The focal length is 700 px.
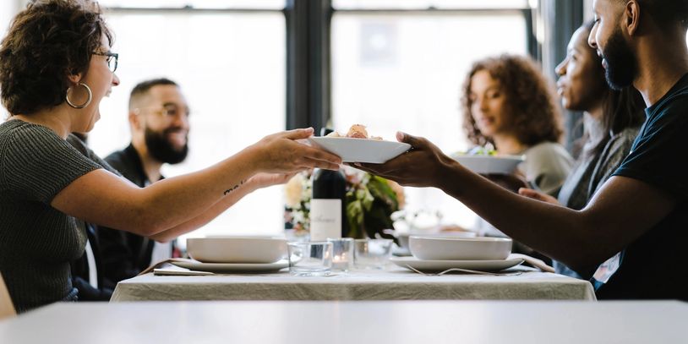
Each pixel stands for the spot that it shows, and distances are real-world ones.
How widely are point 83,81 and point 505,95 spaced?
7.74 ft

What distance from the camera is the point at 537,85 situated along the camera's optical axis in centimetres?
363

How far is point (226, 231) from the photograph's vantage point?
163 inches

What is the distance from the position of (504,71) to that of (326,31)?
45.0 inches

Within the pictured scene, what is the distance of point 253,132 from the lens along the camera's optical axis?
4.18 meters

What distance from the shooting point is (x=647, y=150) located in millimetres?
1593

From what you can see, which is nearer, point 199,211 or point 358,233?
point 199,211

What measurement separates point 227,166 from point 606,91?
1.60 meters

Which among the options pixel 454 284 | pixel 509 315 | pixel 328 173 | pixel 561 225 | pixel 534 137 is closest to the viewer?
pixel 509 315

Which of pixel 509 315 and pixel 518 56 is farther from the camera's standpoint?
pixel 518 56

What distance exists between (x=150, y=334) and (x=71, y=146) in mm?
1219

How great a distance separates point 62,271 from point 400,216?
120cm

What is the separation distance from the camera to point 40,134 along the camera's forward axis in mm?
1580

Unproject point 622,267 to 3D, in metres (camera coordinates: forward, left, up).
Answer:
(1.68, -0.67, -0.23)

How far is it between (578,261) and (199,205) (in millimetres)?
914

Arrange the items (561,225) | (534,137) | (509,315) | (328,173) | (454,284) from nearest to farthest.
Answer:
(509,315), (454,284), (561,225), (328,173), (534,137)

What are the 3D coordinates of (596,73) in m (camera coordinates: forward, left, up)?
(2.66, -0.96, 0.37)

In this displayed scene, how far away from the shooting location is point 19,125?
1606 mm

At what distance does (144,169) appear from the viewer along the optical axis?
3172 mm

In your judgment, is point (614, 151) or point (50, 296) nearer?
point (50, 296)

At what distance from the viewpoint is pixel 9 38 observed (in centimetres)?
174

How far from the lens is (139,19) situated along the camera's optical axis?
13.6 ft

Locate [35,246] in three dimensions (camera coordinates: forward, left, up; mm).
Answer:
(1598, 707, -170)
